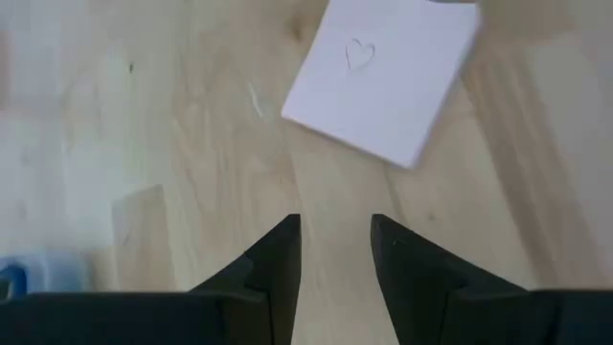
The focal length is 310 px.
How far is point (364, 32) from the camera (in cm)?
15.4
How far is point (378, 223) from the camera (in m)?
0.098
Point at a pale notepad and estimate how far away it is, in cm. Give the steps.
Location: (379, 70)
Endpoints: (318, 33), (447, 91)
Size in the image = √((447 - 318)² + (91 - 33)²) = 141 px
True size ≈ 7.2 cm
Depth = focal length × true size / size in the image = 310 × 7.2 / 141 = 15.8 cm
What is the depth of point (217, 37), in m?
0.199
